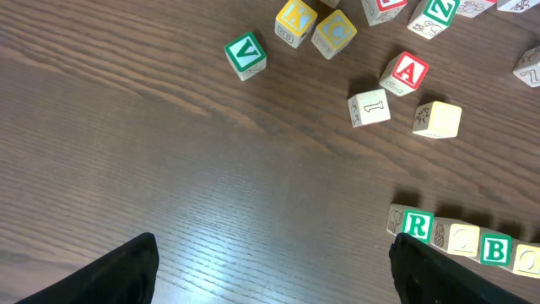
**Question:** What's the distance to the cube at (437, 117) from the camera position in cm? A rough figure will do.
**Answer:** Looks like 26 cm.

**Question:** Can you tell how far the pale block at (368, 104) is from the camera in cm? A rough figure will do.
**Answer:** Its depth is about 26 cm.

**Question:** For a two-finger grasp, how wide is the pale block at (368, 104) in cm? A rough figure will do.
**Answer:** Close to 3 cm.

